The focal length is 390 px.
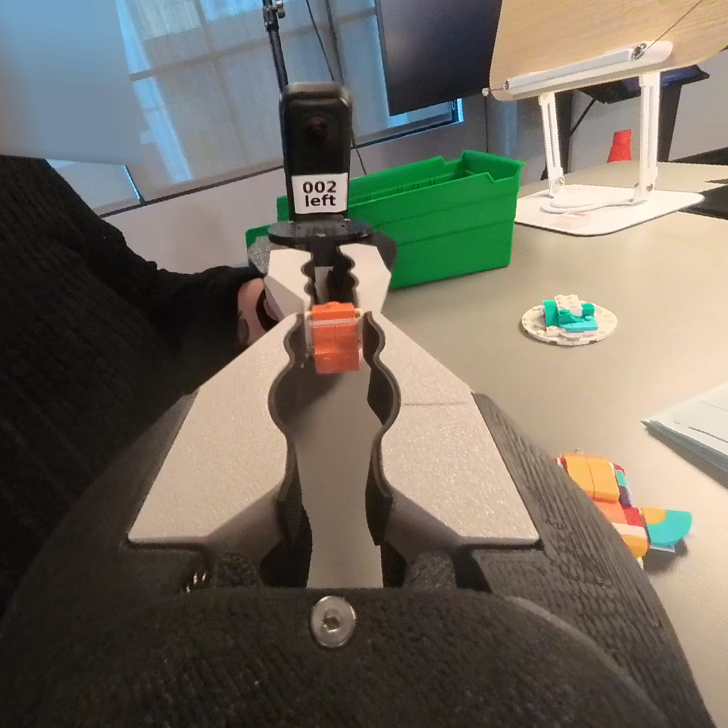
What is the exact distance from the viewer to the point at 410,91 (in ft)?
4.268

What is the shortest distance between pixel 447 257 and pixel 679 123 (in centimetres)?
356.8

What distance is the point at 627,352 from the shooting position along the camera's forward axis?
27.5 cm

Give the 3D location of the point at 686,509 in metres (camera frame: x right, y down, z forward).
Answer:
(0.137, 0.062, 0.179)

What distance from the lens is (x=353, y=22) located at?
232.1cm

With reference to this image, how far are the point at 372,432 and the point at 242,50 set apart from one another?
2955 millimetres

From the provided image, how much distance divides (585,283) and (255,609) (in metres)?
0.396

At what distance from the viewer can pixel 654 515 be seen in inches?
6.63

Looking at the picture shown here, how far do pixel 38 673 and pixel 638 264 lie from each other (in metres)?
0.463

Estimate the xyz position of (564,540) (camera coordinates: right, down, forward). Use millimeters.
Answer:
(32, 29, 67)

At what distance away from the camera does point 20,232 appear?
0.692ft

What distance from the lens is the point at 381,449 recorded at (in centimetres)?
8.1

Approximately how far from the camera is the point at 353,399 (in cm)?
28.7

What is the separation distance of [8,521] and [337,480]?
14.6cm

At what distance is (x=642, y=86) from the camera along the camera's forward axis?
0.425m

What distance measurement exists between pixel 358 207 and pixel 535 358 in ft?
0.717

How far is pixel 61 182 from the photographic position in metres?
0.294

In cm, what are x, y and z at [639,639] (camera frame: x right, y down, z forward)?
(3.6, 3.7, 5.6)
